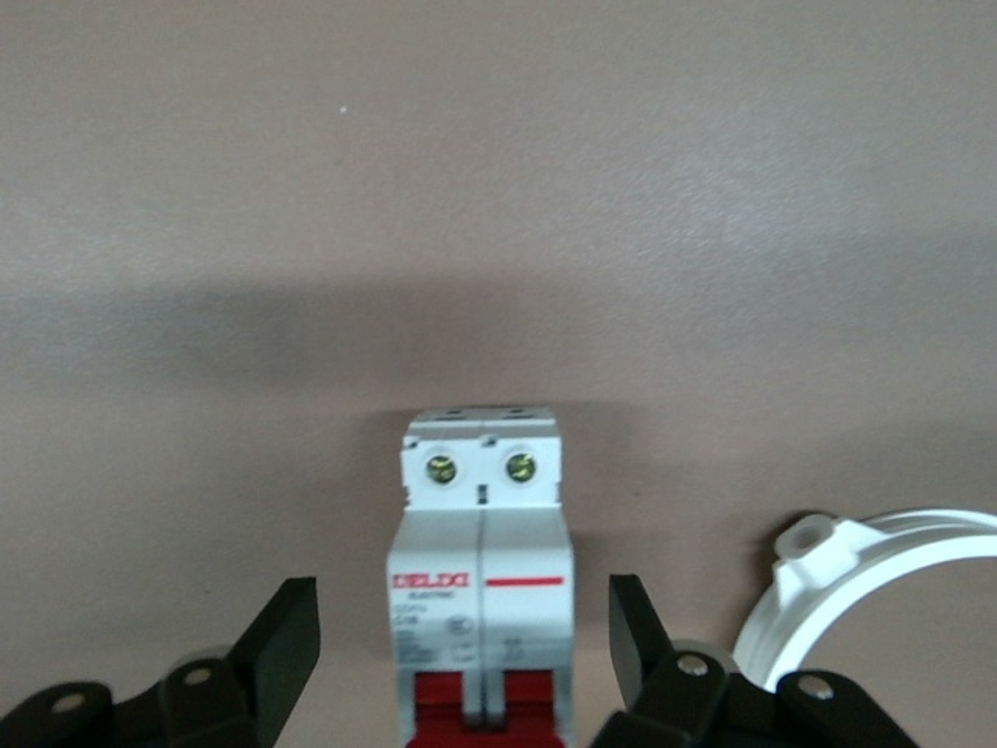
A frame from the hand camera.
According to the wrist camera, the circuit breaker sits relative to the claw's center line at 2.8 centimetres up.
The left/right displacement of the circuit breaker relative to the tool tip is 0.6 centimetres to the right.
